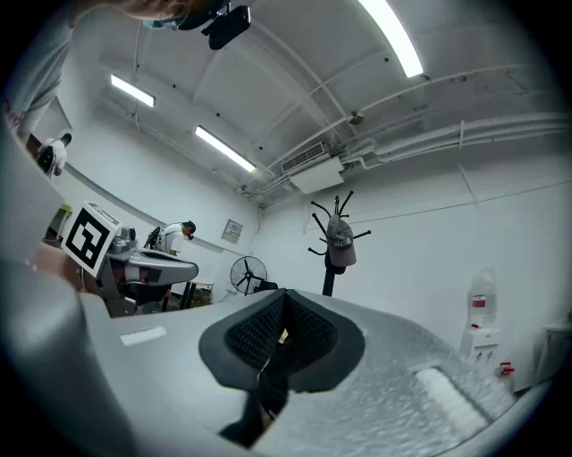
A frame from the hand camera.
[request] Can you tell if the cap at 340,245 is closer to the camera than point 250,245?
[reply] Yes
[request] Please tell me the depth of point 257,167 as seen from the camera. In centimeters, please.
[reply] Approximately 270 cm
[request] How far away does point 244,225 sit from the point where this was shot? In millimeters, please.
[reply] Approximately 3633 mm
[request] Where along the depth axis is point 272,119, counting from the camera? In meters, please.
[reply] Approximately 1.89 m
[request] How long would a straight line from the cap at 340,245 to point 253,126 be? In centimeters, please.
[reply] Approximately 249 cm
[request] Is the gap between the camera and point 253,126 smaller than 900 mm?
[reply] No
